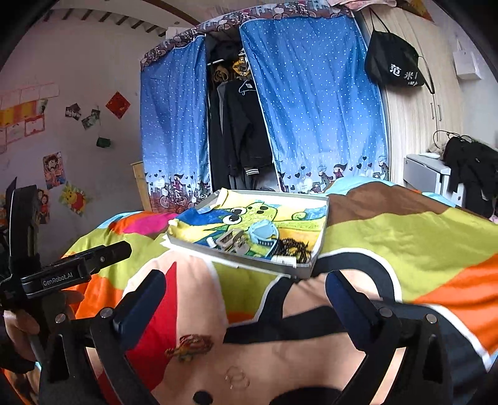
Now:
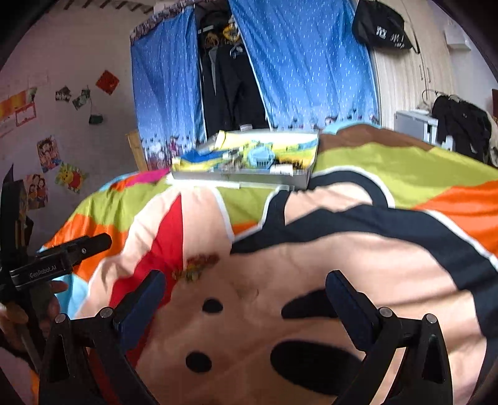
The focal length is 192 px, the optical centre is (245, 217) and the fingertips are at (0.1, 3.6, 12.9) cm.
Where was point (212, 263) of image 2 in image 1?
[205, 348]
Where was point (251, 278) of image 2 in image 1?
[242, 369]
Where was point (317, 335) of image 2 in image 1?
out of view
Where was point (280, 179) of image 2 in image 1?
[282, 268]
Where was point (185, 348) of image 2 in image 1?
out of view
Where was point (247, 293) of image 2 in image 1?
[238, 382]
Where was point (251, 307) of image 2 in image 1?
[240, 396]
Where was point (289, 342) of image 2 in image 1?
out of view
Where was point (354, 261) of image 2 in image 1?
[348, 364]
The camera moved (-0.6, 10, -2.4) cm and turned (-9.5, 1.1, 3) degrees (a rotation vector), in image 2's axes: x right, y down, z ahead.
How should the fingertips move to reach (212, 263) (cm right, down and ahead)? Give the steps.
In image 1: (205, 348)
Lens distortion: too large to triangulate
Depth ≈ 31.6 cm
Right of the camera ≈ -5.6 cm
Down from the camera ≈ 7.9 cm
Offset = (right, down, depth) - fingertips = (-5.6, 7.9, 31.6) - (0.1, 3.6, 12.9) = (-5.7, 4.3, 18.7) cm
If I closed now, would that point be between the fingertips? no
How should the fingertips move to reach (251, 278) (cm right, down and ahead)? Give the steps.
In image 1: (242, 369)
Lens distortion: too large to triangulate
Depth ≈ 29.2 cm
Right of the camera ≈ 0.8 cm
Down from the camera ≈ 9.7 cm
Offset = (right, down, depth) - fingertips = (0.8, 9.7, 29.2) - (0.1, 3.6, 12.9) = (0.7, 6.1, 16.3) cm
If I closed now, would that point be between the fingertips? no
